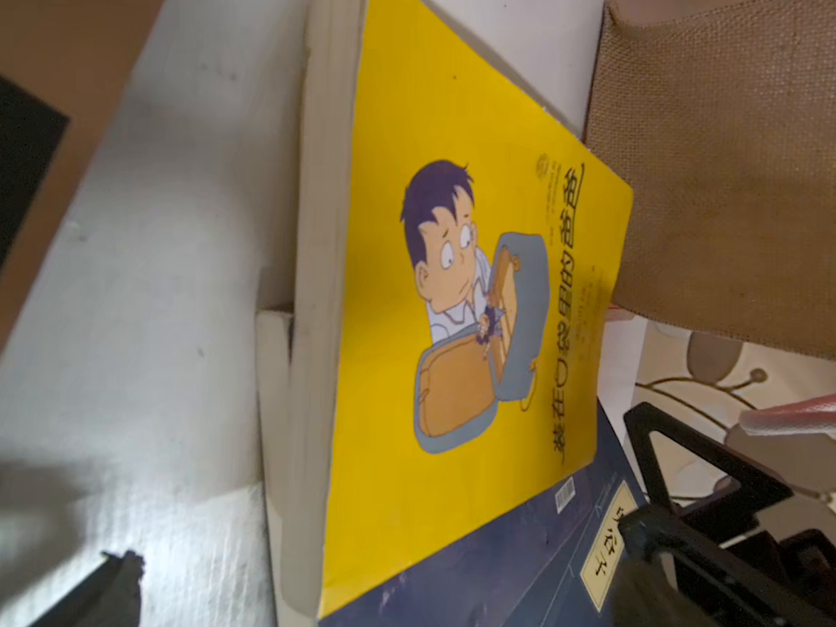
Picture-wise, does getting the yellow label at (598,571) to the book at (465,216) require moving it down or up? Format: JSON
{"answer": "up"}

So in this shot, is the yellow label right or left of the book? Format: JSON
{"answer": "right"}

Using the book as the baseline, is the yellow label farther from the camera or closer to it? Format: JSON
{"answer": "farther"}

